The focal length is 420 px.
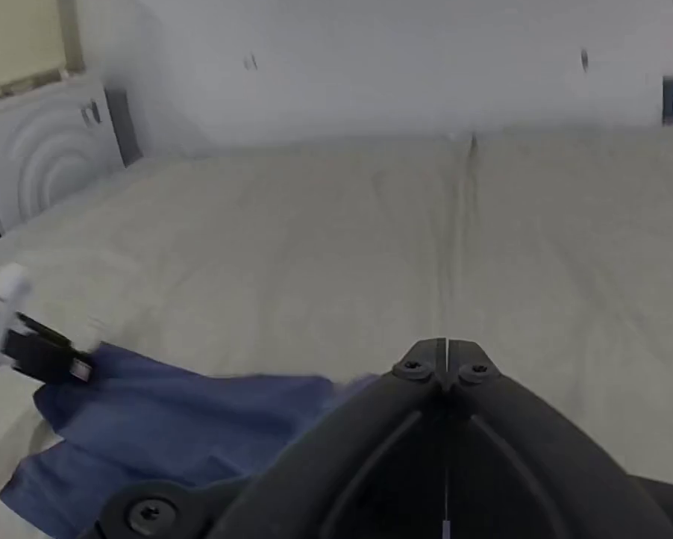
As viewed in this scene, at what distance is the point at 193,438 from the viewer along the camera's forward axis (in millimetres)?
358

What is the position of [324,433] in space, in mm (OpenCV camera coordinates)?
(-3, 32, 82)

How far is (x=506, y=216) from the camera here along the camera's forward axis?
0.594m

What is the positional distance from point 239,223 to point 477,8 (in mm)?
778

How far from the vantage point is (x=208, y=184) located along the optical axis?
99.6cm

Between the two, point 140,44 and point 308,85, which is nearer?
point 308,85

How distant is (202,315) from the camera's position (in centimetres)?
55.4

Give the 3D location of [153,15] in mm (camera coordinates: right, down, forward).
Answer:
(-707, -827, 1257)

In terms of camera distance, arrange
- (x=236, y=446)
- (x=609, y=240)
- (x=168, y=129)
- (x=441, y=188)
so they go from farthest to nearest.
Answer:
1. (x=168, y=129)
2. (x=441, y=188)
3. (x=609, y=240)
4. (x=236, y=446)

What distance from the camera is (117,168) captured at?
1.461 meters

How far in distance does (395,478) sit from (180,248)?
70.6cm

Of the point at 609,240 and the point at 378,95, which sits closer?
the point at 609,240

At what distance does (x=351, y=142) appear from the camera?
108.5cm

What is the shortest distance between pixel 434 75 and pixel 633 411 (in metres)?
0.978

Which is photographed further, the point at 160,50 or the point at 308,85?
the point at 160,50

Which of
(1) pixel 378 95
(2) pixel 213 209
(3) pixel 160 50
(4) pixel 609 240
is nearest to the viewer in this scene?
(4) pixel 609 240

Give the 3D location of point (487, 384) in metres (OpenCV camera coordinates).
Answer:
(0.033, 0.027, 0.092)

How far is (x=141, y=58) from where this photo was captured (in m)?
1.373

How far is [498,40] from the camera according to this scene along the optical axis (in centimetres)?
90.5

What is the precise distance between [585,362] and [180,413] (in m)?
0.380

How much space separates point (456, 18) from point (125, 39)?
4.059ft

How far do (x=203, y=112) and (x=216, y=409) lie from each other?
4.058 feet

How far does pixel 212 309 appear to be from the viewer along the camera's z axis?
56.0cm
